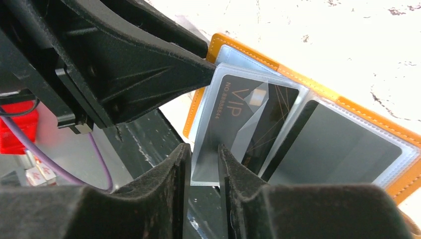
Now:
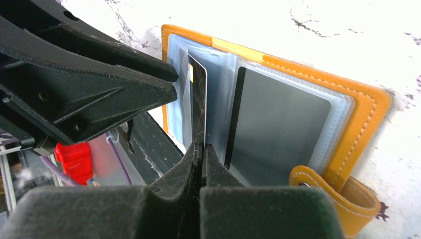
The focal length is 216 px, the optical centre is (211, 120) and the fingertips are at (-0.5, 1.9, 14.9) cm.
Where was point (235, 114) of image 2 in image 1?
[291, 137]
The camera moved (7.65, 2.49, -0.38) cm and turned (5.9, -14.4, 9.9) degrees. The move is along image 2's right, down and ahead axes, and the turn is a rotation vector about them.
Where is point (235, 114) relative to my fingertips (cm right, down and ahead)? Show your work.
Same point in image 1: (291, 137)
Lens distortion: small
With the camera's turn undone = (291, 137) rotated by (-5.9, 14.4, -9.9) degrees = (366, 142)
Parallax in x = 366 − 235 = 131 px
Pixels from centre = 366 − 211 = 155 px
Depth = (focal length × move right − pixels from centre × move ahead) / parallax = (216 × 7.65 − 155 × (-0.38)) / 131 = (1652.4 − (-58.9)) / 131 = 1711.3 / 131 = 13.1 cm
Right of the camera = (x − centre x) × depth / focal length = (235 − 211) × 13.1 / 216 = 1.5 cm
Down from the camera = (y − centre y) × depth / focal length = (114 − 120) × 13.1 / 216 = -0.4 cm
Offset = (right, down, depth) − fingertips = (1.5, -0.4, 13.1) − (-0.5, 1.9, 14.9) = (2.0, -2.3, -1.8) cm
Would closing now pinch that exact spot? no
